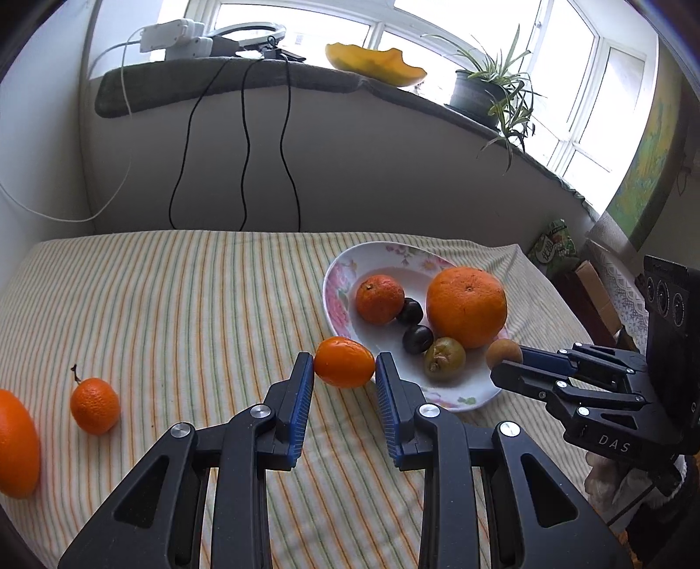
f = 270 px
Q1. Please report the distance between the lens and the point at [205, 161].
A1. 32.7 cm

Q2. what depth is the point at [334, 398] at
A2. 17.4 cm

Q3. I'd like the distance from the camera to the point at [243, 423].
A3. 7.1 cm

